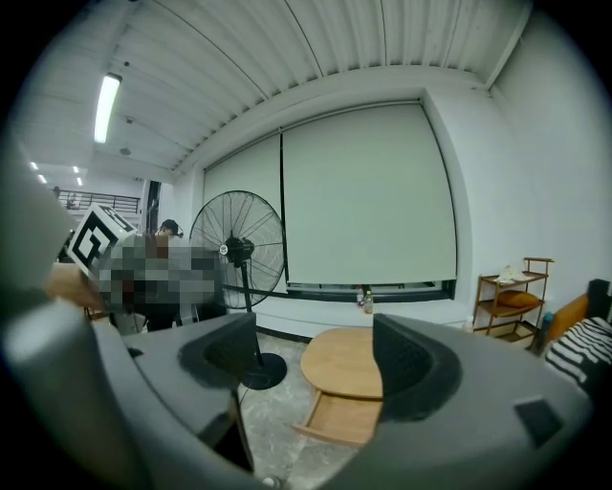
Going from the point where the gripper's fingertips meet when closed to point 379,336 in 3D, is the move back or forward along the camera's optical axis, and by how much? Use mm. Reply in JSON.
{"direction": "back", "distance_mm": 28}

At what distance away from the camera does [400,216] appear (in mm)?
1224

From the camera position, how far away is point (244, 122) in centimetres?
158.5

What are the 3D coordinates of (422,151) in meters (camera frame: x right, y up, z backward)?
(1.134, 0.938, -1.099)

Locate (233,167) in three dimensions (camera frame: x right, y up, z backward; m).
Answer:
(-1.204, 1.218, -1.973)

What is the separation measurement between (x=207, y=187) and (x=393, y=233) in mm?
3029

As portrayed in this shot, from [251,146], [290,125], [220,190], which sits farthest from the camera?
[220,190]

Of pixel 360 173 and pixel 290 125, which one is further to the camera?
pixel 290 125

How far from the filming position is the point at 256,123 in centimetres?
153.8

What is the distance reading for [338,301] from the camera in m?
1.568

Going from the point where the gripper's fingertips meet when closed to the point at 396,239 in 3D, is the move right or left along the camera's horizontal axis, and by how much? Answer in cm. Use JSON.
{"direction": "right", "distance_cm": 81.7}

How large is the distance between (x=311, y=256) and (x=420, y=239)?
109.7 cm

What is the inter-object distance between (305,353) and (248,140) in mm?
2584

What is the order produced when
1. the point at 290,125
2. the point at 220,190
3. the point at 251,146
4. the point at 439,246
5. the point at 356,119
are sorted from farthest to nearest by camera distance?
1. the point at 220,190
2. the point at 251,146
3. the point at 290,125
4. the point at 356,119
5. the point at 439,246

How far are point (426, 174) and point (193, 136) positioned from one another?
3379mm

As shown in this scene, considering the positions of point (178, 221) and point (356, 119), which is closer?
point (356, 119)

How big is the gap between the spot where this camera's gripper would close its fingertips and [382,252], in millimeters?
1376

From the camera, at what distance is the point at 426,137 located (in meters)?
1.060

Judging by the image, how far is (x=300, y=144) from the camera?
154.8 cm

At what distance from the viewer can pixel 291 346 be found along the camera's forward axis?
1355 millimetres

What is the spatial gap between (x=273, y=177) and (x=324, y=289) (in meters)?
1.536

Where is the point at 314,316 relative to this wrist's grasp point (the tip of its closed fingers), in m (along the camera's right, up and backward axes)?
(0.046, -0.662, -1.242)

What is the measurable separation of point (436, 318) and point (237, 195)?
1818mm

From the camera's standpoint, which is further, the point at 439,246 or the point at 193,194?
the point at 193,194

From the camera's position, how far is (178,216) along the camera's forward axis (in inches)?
91.02

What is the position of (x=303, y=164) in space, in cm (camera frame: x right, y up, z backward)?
(-7.5, 92.2, -154.1)

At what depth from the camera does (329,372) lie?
555 mm
